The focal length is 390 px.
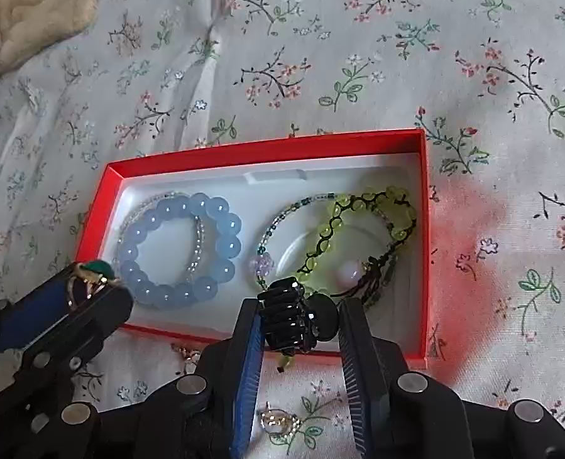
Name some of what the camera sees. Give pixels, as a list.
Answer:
- pale blue bead bracelet (177,250)
- black beaded bracelet (290,316)

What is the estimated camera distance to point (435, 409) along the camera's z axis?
6.6cm

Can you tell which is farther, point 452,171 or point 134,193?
point 134,193

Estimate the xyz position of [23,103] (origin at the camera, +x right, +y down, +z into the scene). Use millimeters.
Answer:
(-399, -186, 471)

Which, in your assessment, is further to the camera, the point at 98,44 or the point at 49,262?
the point at 98,44

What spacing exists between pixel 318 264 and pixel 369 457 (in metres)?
0.10

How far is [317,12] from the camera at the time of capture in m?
0.27

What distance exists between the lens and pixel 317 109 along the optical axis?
235 millimetres

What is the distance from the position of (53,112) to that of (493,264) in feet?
1.61

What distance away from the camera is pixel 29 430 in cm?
9.0

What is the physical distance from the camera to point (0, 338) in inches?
5.08

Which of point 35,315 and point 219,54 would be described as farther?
point 219,54

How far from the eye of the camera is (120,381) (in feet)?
0.71

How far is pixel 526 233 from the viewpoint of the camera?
160 mm

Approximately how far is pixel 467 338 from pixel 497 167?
0.09m

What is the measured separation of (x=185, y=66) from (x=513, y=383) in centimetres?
31.9

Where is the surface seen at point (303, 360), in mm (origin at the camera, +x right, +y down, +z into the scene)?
(10, 65, 182)

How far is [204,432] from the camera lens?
0.07m
